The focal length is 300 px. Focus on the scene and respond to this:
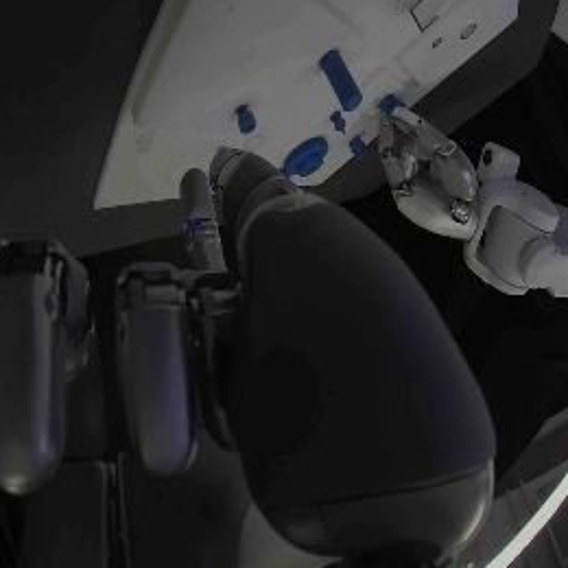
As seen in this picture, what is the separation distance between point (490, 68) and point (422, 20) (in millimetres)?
355

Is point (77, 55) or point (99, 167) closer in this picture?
point (77, 55)

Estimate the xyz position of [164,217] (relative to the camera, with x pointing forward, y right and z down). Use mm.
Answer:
(334, -145, -63)

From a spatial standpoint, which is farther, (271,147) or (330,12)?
(271,147)

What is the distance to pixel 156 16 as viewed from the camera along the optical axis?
122 mm

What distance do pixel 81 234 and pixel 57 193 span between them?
0.259ft

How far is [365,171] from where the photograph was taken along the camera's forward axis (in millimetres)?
613

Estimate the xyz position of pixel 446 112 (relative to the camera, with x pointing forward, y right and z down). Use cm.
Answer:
(48.5, 32.5, -26.1)

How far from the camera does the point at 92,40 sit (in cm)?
11.3

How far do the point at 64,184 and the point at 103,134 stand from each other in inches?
2.27

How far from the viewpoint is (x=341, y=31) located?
172 millimetres

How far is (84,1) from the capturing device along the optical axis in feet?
0.303

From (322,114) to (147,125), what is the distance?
19.5 cm

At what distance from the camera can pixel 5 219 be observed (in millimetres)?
178

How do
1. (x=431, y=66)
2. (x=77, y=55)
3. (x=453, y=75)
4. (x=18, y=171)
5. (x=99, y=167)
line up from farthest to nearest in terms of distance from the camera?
(x=453, y=75) > (x=431, y=66) > (x=99, y=167) > (x=18, y=171) > (x=77, y=55)

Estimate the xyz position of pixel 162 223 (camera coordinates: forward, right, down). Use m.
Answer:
(0.348, -0.154, -0.059)

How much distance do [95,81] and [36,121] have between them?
4.6cm

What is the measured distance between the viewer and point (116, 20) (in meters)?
0.112

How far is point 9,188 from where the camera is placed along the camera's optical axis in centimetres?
15.7

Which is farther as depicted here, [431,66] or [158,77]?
[431,66]

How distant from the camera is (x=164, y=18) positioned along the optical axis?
118 mm

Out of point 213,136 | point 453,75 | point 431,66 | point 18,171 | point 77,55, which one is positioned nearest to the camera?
point 77,55

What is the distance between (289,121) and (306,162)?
0.080 meters
